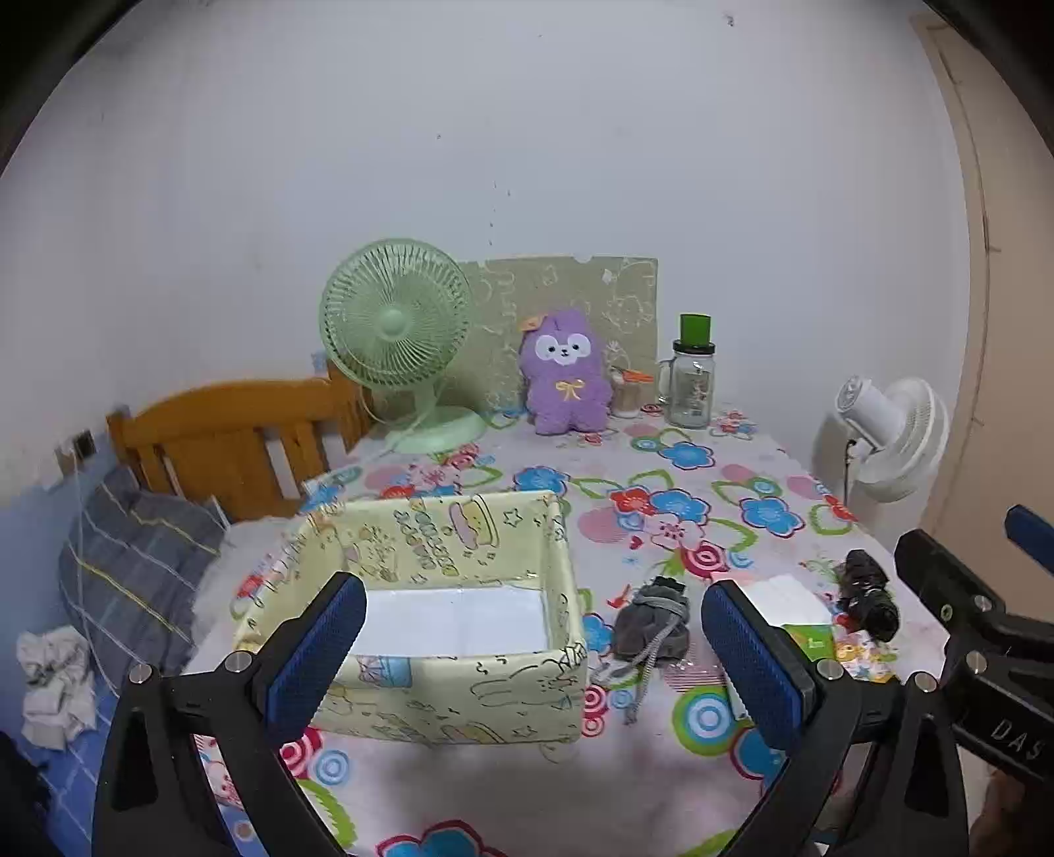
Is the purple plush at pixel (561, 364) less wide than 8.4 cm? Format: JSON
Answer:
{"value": false}
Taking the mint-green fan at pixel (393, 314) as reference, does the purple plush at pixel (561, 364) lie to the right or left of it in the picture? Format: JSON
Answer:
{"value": "right"}
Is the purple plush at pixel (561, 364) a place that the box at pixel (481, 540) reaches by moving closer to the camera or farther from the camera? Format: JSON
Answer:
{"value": "farther"}
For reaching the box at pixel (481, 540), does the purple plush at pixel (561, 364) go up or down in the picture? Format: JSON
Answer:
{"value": "down"}
